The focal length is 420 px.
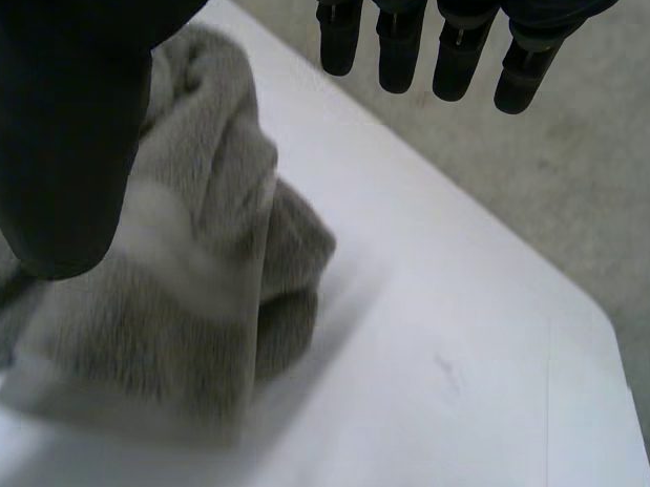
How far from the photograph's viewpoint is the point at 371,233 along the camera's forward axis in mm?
423

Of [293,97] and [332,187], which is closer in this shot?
[332,187]

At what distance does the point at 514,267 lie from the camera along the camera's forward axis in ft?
1.847

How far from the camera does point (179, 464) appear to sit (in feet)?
0.652

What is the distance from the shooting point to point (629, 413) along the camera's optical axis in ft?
1.501

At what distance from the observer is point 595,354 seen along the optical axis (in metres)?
0.514

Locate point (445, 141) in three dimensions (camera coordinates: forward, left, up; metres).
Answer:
(0.653, -0.191, 0.162)

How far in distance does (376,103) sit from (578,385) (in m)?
0.486

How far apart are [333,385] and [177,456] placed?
0.107 meters

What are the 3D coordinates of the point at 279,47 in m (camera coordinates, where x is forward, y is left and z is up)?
(0.681, 0.075, 0.326)

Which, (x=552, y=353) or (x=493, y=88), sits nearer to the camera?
(x=552, y=353)

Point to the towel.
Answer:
(187, 294)

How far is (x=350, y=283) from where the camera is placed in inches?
13.85

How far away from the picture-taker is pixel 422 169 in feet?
2.092

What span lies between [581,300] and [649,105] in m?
0.279

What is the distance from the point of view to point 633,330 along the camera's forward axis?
2.107 ft

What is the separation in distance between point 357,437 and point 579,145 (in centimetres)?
52.9

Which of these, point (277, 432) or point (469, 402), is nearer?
point (277, 432)
